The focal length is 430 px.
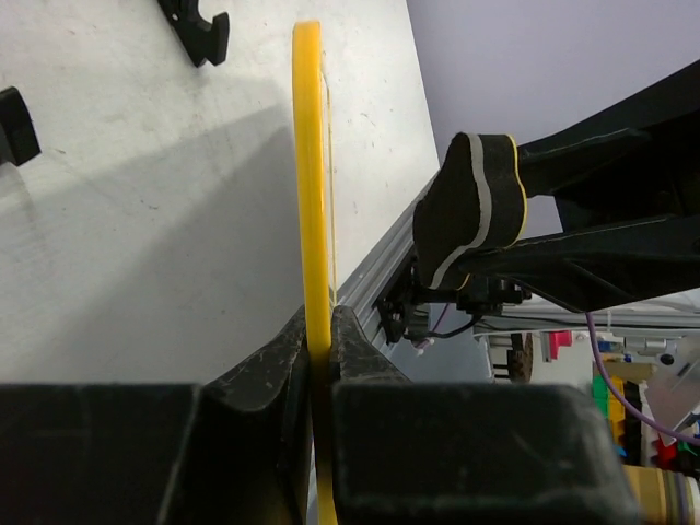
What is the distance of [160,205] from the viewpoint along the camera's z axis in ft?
0.86

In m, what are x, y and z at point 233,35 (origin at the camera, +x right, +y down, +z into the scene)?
(-0.082, -0.175, 0.322)

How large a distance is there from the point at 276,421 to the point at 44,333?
7.82 inches

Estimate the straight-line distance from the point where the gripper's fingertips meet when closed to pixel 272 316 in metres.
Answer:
0.21

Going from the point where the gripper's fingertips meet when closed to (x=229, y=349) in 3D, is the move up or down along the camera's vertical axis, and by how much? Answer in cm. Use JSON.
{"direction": "down", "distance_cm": 4.3}

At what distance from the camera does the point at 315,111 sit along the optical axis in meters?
0.09

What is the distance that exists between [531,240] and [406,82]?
53.1 centimetres

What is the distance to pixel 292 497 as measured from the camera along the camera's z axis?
7.7cm

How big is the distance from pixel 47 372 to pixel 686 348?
3.480ft

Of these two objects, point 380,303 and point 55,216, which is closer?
point 55,216

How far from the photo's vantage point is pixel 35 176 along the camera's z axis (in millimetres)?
205

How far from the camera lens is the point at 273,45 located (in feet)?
1.19

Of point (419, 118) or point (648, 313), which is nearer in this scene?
point (419, 118)

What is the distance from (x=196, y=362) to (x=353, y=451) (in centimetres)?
27.6

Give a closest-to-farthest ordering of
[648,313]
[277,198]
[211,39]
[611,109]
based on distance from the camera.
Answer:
[611,109]
[211,39]
[277,198]
[648,313]

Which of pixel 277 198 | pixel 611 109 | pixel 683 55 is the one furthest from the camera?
pixel 683 55

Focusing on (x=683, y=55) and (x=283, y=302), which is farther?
(x=683, y=55)

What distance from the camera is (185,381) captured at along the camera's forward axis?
0.28m

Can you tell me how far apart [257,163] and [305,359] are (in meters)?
0.27

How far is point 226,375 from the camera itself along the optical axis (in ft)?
0.27

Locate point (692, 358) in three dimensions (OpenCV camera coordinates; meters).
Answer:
(0.710, 0.185, 0.858)

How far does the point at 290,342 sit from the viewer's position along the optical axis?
0.10 m

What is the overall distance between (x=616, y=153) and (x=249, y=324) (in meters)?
0.26

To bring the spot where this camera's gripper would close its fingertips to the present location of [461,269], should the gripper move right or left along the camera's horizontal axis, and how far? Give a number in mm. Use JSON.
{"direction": "right", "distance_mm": 51}

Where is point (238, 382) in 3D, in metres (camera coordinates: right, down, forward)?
(-0.019, 0.021, 0.080)

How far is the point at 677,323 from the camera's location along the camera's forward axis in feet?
2.44

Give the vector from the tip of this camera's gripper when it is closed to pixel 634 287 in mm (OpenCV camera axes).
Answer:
(127, -8, 26)
